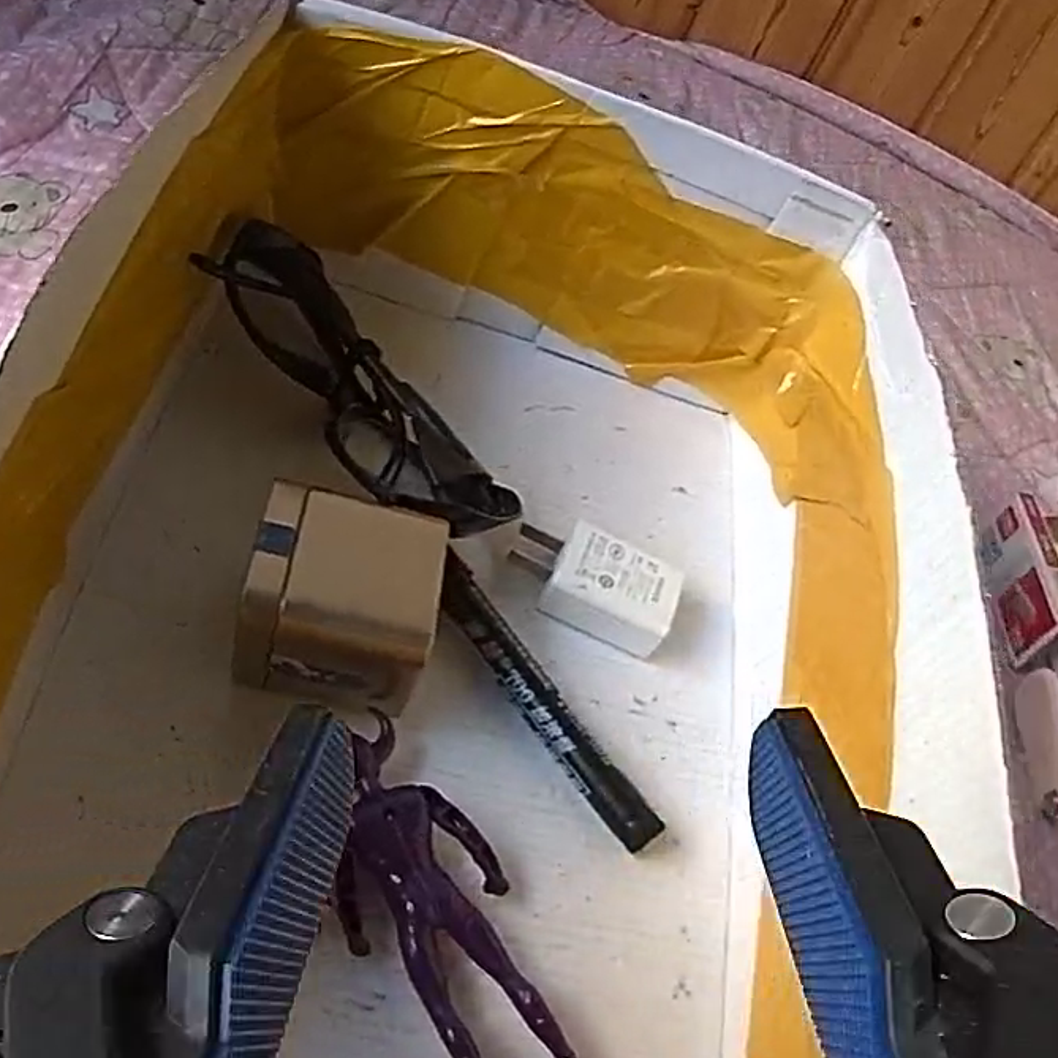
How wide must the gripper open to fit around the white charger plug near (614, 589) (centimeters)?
roughly 3.4 centimeters

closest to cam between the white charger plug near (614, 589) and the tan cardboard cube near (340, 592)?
the tan cardboard cube

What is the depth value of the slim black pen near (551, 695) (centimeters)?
roughly 29.1 centimeters

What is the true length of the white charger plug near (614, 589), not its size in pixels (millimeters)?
roughly 63 millimeters

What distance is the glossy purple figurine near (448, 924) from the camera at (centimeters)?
roughly 23.9 centimeters

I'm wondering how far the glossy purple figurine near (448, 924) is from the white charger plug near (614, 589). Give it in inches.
roughly 4.8 inches

